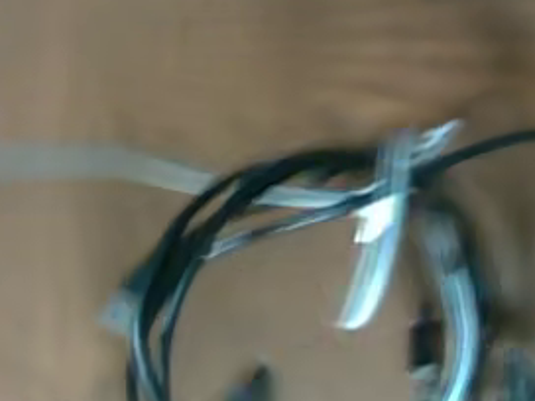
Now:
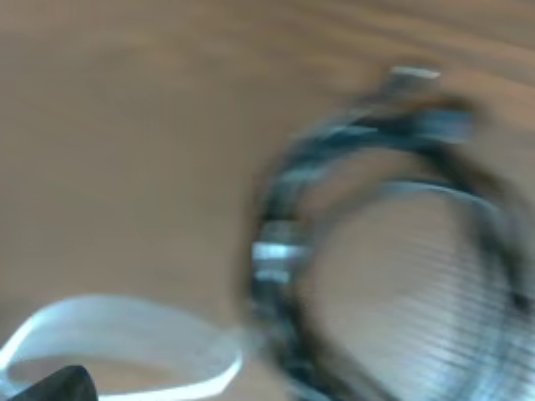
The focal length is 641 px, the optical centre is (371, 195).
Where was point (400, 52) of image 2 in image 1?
[382, 73]
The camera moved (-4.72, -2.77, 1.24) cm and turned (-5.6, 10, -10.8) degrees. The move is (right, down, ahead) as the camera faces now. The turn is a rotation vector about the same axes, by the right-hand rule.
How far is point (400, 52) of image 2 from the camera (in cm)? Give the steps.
In image 1: (382, 73)
Lens distortion: small
Without the rotation = (382, 73) rotated by (5.6, -10, 10.8) degrees = (298, -1)
Shift in x = 298 - 400 = -102 px
Pixels from centre = 298 - 371 = -73 px
Depth = (focal length × move right - pixels from centre × move ahead) / shift = (641 × (-4.72) - (-73) × 1.24) / (-102) = (-3025.52 - (-90.52)) / (-102) = -2935 / (-102) = 28.8 cm
